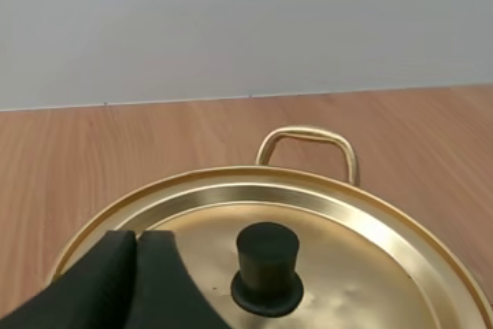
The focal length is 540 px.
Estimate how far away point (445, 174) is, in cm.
40.1
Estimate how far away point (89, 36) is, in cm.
46.7
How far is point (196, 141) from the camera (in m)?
0.445
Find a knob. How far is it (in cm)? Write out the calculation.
Position in the image: (269, 269)
Opposite edges: (267, 222), (267, 317)
Span in the image = 317 - 222 = 95 px
True span ≈ 3.3 cm
Distance = focal length · true span / span in the image = 540 · 3.3 / 95 = 18.8 cm
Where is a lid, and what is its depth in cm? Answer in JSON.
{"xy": [364, 325], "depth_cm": 19.2}
